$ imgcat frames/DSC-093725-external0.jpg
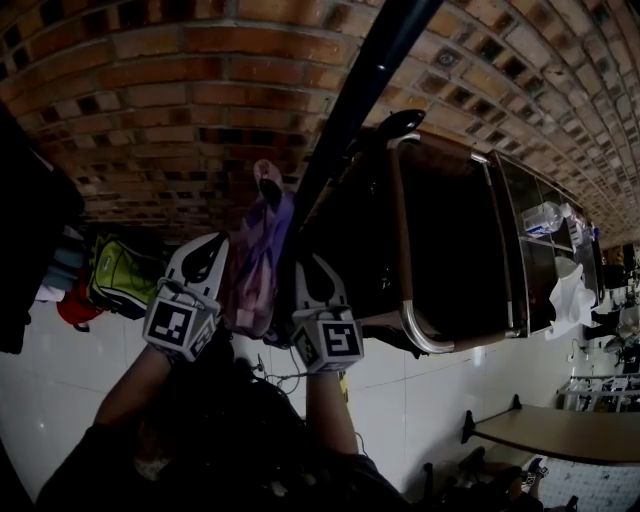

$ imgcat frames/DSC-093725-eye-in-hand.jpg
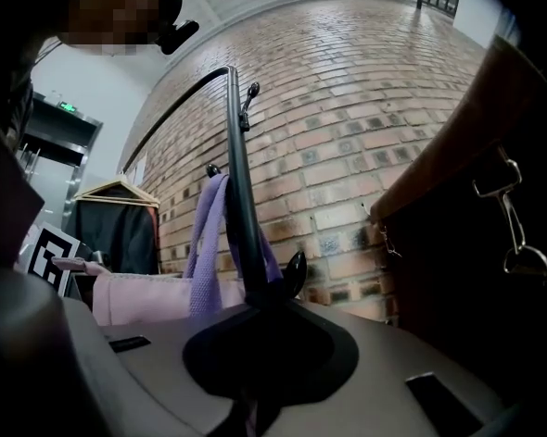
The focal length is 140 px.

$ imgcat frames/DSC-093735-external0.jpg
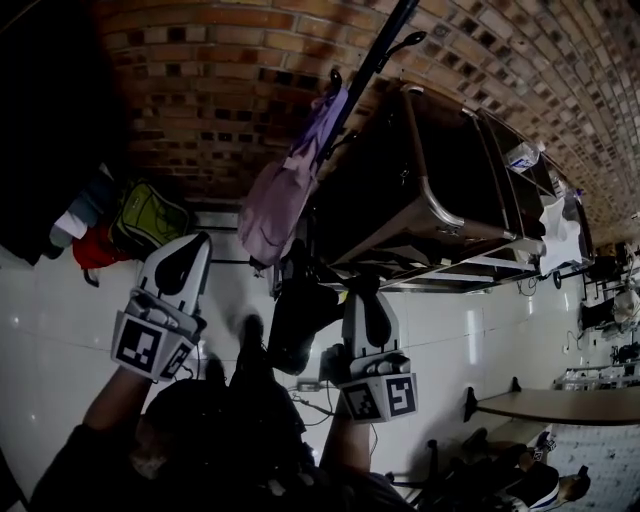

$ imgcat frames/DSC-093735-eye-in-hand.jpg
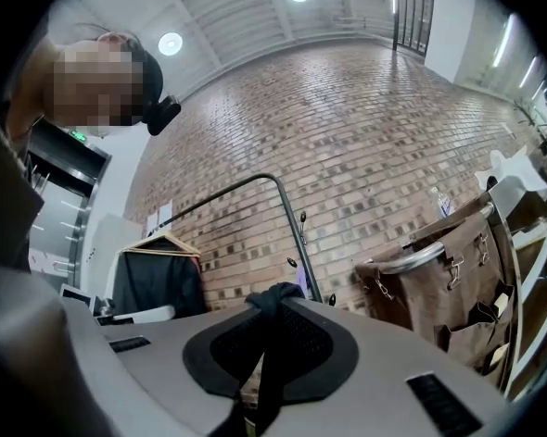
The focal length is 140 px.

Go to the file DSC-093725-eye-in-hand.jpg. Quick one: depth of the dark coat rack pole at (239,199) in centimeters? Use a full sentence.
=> The range from the camera to the dark coat rack pole at (239,199) is 15.5 centimetres.
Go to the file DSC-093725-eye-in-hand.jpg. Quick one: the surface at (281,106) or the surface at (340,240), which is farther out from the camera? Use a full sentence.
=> Measured from the camera, the farther of the surface at (340,240) and the surface at (281,106) is the surface at (281,106).
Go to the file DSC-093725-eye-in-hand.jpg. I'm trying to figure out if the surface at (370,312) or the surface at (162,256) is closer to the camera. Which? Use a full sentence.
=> The nearer to the camera, of the surface at (370,312) and the surface at (162,256), is the surface at (370,312).
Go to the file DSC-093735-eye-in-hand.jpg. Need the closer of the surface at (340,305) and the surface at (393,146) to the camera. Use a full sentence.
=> Depth-wise, of the surface at (340,305) and the surface at (393,146), the nearer is the surface at (340,305).
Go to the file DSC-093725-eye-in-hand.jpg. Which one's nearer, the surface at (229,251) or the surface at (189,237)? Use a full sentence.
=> Between the surface at (229,251) and the surface at (189,237), the one more in the foreground is the surface at (229,251).
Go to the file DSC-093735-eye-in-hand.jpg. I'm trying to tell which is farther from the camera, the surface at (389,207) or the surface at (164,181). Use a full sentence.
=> Given the surface at (389,207) and the surface at (164,181), the farther one from the lens is the surface at (164,181).
